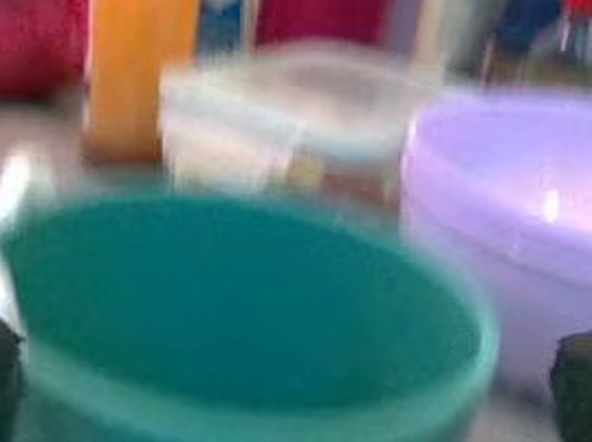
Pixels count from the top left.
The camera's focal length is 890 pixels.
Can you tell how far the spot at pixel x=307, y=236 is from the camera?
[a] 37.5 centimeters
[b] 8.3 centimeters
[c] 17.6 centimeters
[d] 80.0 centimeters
[c] 17.6 centimeters

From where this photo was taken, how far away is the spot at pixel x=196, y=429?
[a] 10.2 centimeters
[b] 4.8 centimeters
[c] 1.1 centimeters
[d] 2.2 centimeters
[a] 10.2 centimeters

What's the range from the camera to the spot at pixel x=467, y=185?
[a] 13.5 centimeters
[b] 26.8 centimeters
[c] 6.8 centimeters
[b] 26.8 centimeters

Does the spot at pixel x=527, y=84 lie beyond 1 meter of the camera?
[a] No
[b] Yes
[a] No

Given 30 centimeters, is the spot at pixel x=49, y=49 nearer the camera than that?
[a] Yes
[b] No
[b] No

